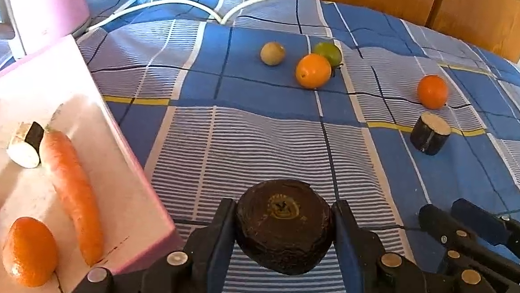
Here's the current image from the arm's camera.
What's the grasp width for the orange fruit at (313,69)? 34 mm.
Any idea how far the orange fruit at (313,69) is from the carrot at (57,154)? 231 mm.
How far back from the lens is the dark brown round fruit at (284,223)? 103 mm.
